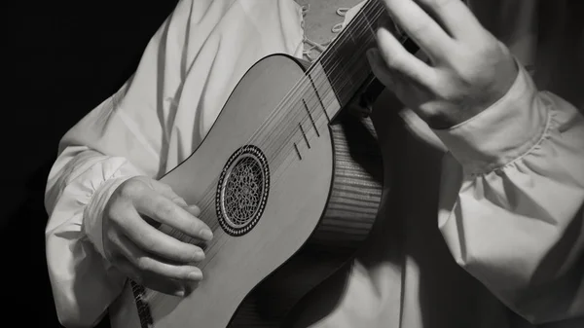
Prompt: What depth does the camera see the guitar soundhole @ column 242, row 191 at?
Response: Judging by eye, the guitar soundhole @ column 242, row 191 is 121.6 cm from the camera.

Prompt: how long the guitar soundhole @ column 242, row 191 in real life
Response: The actual length of the guitar soundhole @ column 242, row 191 is close to 9.5 cm.

